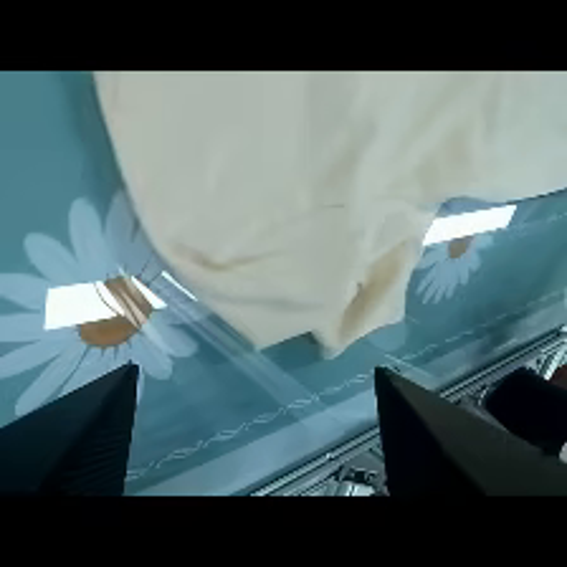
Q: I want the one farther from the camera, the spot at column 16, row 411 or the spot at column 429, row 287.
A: spot at column 429, row 287
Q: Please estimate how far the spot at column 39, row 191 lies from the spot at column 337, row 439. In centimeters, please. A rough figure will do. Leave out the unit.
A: 36
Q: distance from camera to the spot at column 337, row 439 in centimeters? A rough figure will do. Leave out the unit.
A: 51
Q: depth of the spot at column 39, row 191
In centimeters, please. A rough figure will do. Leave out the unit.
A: 24
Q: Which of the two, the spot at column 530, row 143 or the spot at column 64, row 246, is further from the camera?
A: spot at column 530, row 143
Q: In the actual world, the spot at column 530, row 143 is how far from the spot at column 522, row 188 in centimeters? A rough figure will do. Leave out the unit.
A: 4
